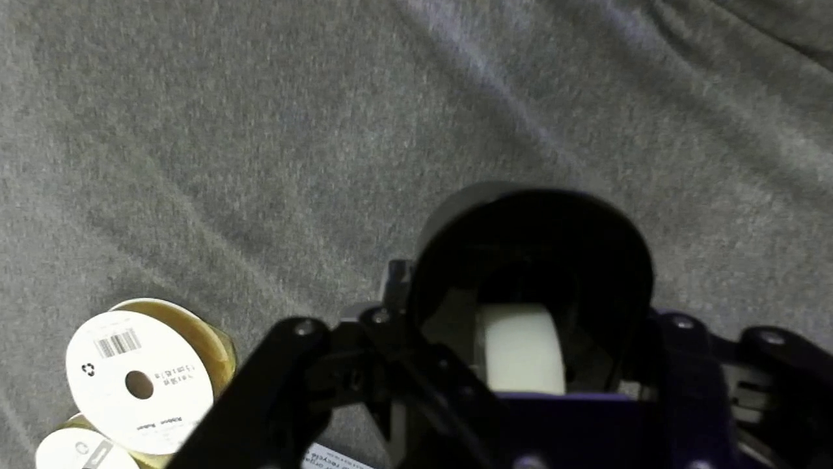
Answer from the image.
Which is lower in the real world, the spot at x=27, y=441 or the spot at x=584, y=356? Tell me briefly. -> Of the spot at x=27, y=441 and the spot at x=584, y=356, the spot at x=27, y=441 is lower.
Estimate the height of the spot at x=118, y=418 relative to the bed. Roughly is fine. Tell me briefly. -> Relative to the bed, the height of the spot at x=118, y=418 is 0.02 metres.
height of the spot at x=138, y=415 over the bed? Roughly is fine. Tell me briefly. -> Relative to the bed, the height of the spot at x=138, y=415 is 0.02 metres.
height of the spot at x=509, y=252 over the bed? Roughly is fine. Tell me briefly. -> The spot at x=509, y=252 is 0.13 metres above the bed.
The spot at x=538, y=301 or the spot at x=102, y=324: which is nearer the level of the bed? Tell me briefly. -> The one that's lower is the spot at x=102, y=324.
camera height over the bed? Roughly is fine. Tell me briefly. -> The camera is 0.26 metres above the bed.
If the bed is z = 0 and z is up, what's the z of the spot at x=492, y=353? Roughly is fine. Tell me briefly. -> The spot at x=492, y=353 is 0.14 metres above the bed.
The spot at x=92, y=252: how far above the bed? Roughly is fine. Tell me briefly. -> The spot at x=92, y=252 is 0.00 metres above the bed.
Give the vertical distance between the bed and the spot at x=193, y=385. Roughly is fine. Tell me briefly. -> The spot at x=193, y=385 is 0.02 metres above the bed.
